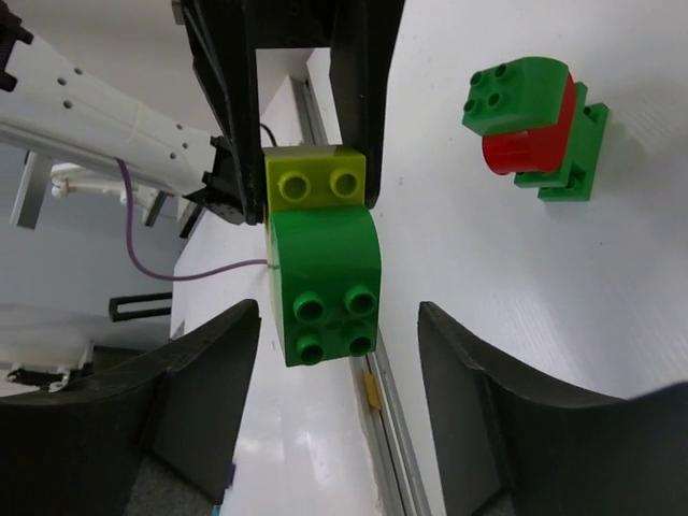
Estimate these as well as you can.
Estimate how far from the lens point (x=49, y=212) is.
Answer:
231.6 cm
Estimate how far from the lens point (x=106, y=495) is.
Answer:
6.3 cm
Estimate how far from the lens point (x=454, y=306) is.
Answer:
33.5 cm
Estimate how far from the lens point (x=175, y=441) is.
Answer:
8.0 cm
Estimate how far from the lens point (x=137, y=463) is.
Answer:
6.7 cm
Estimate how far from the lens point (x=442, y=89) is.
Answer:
41.0 cm
